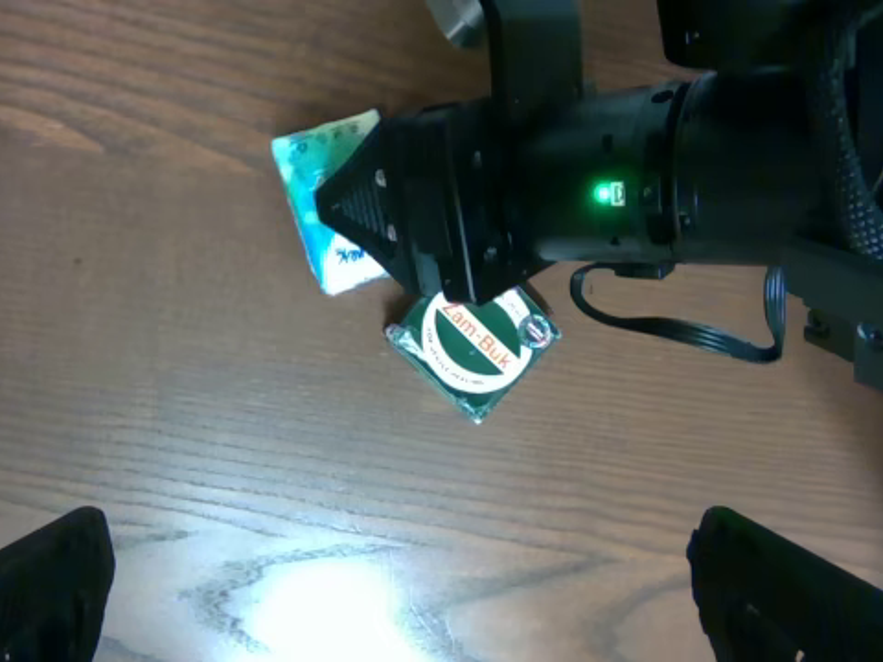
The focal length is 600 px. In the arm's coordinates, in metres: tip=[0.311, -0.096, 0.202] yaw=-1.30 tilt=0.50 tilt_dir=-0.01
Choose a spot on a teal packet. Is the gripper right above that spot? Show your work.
Teal packet: at (473, 346)
Going straight down, the gripper lands at: (335, 406)
Gap right in the image ≈ 0.066 m
Gap up in the image ≈ 0.031 m
Image right, in the arm's axes = (cos(yaw), sin(yaw)) = (cos(-1.30), sin(-1.30)) = (0.267, -0.964)
Image up, in the arm's axes = (-sin(yaw), cos(yaw)) = (0.964, 0.267)
Move = gap right × image right + gap up × image up = 0.066 × (0.267, -0.964) + 0.031 × (0.964, 0.267) = (0.048, -0.055) m
New position = tip + move = (0.311, -0.096) + (0.048, -0.055) = (0.359, -0.151) m
Distance to move = √(0.048² + (-0.055)²) = 0.073 m
Lined up (within 0.02 m)? 0.073 ≥ 0.02, so no
